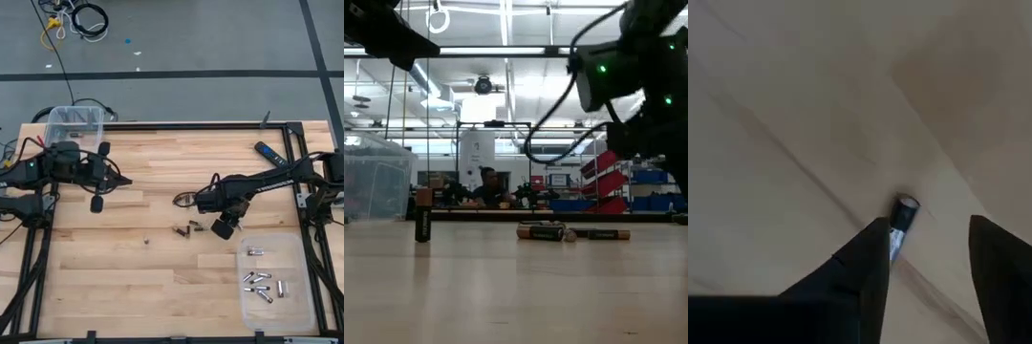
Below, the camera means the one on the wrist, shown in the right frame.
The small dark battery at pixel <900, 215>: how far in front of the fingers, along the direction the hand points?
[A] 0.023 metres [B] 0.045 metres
[A] 0.023 metres
